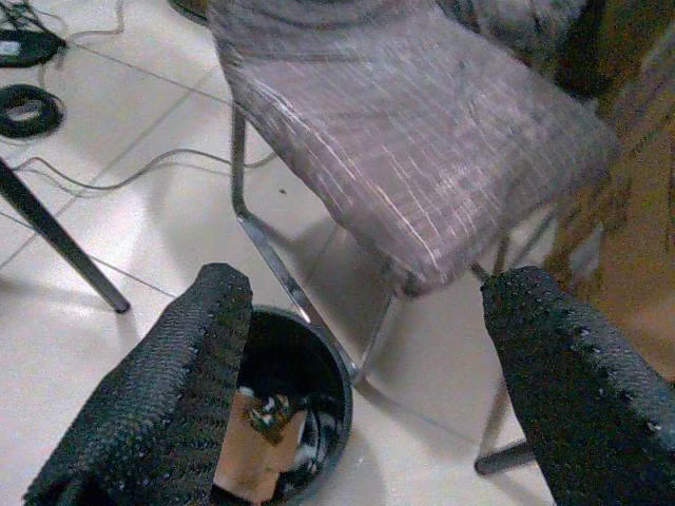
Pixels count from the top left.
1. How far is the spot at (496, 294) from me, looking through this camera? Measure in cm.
About 10.5 centimeters.
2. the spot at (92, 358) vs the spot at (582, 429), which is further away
The spot at (92, 358).
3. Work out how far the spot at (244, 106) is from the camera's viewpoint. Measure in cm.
About 58.3 centimeters.
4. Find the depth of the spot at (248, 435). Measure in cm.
About 65.7 centimeters.
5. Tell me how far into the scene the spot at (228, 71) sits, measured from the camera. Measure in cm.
About 59.1 centimeters.
